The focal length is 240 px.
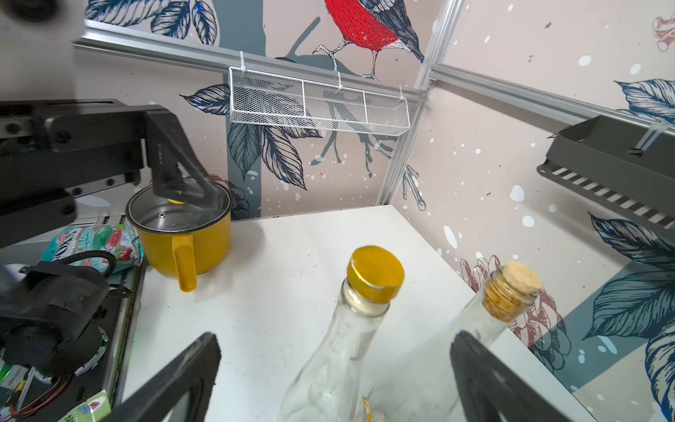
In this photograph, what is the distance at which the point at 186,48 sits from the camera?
0.413 meters

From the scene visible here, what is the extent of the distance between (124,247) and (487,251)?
0.798m

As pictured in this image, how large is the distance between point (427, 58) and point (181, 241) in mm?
730

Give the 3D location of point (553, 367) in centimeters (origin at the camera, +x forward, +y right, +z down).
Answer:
(49.8, 46.1, 31.3)

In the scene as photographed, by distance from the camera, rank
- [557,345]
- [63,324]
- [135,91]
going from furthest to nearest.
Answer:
[557,345] > [135,91] > [63,324]

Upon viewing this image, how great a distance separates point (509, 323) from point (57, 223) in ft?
1.022

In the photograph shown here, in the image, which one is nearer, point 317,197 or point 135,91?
point 135,91

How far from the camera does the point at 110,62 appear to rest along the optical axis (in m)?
0.416

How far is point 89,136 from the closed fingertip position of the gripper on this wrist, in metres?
0.189

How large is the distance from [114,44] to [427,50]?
69.2 centimetres

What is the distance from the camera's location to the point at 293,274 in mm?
531

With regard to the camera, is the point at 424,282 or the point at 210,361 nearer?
the point at 210,361

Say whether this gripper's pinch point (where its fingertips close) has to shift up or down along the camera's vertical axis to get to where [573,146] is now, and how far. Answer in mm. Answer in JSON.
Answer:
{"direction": "up", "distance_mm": 131}

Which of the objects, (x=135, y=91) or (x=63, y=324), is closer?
(x=63, y=324)

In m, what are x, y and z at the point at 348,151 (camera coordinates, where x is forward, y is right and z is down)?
(0.738, 0.040, -0.165)

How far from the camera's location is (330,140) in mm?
694

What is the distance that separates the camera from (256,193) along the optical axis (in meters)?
0.682

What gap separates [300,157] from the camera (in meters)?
0.680

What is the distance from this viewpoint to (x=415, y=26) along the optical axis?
61.3 cm

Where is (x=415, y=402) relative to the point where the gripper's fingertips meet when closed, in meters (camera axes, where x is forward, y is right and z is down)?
(0.132, 0.076, 0.122)

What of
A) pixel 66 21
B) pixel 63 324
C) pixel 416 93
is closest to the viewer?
pixel 66 21

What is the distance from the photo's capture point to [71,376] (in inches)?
12.37

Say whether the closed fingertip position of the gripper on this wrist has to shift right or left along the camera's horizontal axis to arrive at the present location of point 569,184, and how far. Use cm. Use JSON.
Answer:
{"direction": "right", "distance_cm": 34.2}

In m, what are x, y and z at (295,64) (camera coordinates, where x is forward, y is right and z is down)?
(0.504, -0.085, -0.286)

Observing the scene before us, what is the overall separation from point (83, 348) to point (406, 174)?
82.4 cm

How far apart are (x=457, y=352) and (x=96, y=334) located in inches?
18.75

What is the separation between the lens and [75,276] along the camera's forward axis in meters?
0.288
